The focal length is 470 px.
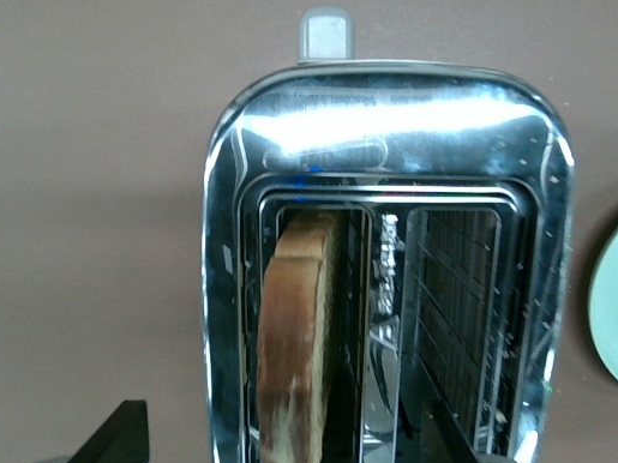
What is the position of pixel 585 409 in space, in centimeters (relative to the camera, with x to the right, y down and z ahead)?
(24.5, 15.8, 40.4)

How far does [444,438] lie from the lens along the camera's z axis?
0.123 m

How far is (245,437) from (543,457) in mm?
341

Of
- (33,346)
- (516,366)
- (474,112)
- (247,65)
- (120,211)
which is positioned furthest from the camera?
(33,346)

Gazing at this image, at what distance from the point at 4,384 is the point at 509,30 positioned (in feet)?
1.641

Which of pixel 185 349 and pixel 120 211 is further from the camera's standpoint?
pixel 185 349

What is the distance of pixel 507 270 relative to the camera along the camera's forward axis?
0.190 m

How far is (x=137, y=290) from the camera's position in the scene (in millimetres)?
382

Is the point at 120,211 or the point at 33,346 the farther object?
the point at 33,346

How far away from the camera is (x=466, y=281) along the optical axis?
0.220m

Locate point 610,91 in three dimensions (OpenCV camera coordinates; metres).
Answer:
(0.229, -0.106, 0.347)

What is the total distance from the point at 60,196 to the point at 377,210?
0.948ft

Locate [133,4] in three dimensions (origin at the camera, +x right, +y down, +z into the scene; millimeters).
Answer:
(-126, -164, 336)

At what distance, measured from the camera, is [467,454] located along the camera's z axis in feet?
0.379

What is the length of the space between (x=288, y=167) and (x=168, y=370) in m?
0.284

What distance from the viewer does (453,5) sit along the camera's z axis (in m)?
0.335

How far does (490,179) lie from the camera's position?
0.178 m

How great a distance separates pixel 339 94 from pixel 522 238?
0.305ft

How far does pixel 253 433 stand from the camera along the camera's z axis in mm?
201

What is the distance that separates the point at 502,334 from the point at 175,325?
0.275 metres

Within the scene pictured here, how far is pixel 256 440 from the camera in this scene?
0.663ft

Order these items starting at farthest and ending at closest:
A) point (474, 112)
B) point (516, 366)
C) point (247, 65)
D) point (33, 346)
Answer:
point (33, 346), point (247, 65), point (516, 366), point (474, 112)

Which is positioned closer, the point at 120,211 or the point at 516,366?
the point at 516,366
